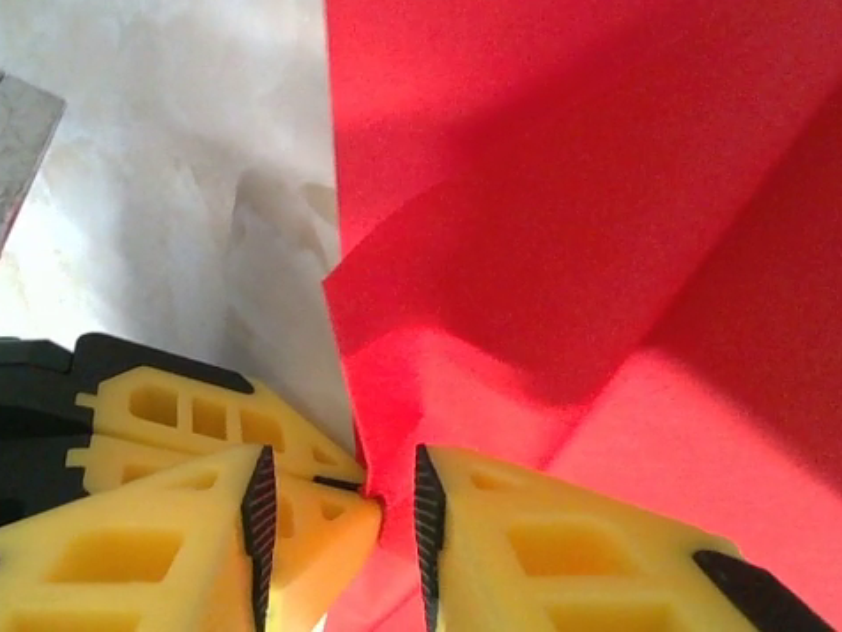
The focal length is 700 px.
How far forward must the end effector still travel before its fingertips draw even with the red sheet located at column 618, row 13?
2.7 cm
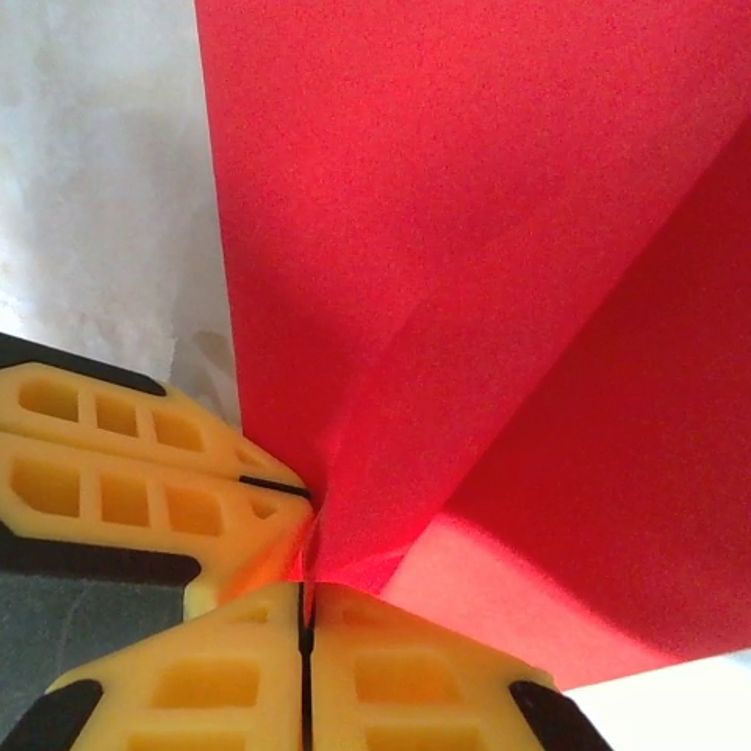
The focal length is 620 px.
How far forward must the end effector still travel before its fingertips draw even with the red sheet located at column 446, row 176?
2.0 cm
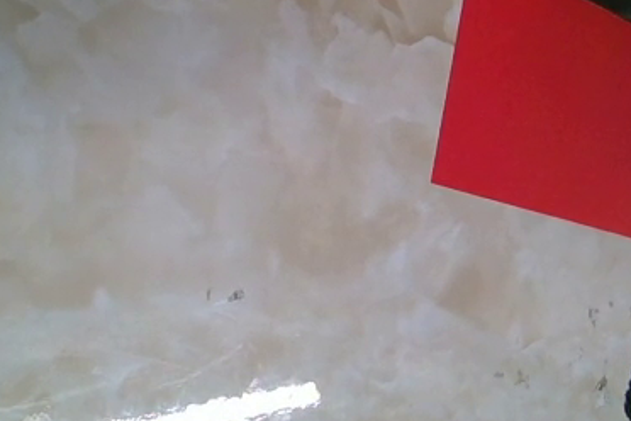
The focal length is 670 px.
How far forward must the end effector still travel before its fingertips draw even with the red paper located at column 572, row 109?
21.8 cm
